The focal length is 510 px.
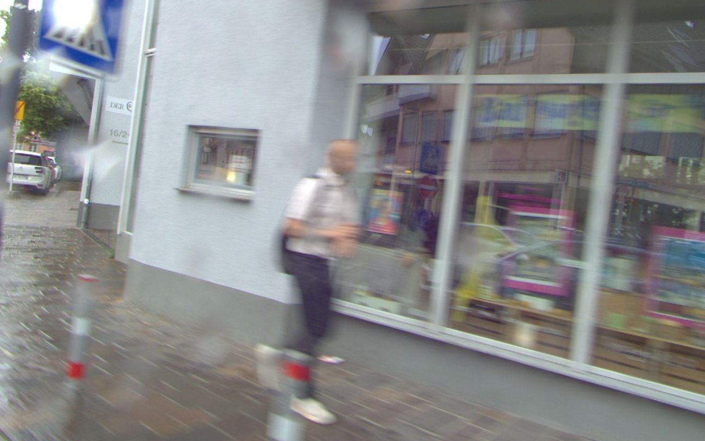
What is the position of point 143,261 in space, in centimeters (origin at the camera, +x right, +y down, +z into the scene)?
(-238, 45, 578)

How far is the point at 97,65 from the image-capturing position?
13.7ft

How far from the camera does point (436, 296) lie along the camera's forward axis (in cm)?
448

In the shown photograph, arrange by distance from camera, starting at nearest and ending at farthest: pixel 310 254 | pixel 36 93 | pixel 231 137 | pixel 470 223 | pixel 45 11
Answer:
1. pixel 310 254
2. pixel 45 11
3. pixel 231 137
4. pixel 470 223
5. pixel 36 93

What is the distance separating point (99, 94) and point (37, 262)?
554 cm

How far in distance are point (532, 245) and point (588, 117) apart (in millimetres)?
1127

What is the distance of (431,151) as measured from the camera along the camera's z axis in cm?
1310

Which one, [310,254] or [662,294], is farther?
[662,294]

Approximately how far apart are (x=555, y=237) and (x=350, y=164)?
2001 mm

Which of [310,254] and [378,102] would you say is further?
[378,102]

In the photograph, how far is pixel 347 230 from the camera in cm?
365

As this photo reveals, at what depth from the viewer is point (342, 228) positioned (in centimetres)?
350

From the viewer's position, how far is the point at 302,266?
3452mm

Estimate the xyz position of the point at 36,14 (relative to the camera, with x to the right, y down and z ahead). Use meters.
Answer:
(-2.36, -1.48, 3.70)

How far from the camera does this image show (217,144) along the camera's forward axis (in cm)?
632

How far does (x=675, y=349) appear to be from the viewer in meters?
4.00

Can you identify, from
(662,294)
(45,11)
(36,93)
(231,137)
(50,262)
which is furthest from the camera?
(36,93)

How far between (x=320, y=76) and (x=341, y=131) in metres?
0.56

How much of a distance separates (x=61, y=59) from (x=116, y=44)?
0.55 m

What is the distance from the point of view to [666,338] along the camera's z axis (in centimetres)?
404

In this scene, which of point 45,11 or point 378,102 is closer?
point 45,11

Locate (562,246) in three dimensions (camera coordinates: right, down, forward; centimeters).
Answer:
(177, 21, 443)

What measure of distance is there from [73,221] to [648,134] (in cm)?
1305
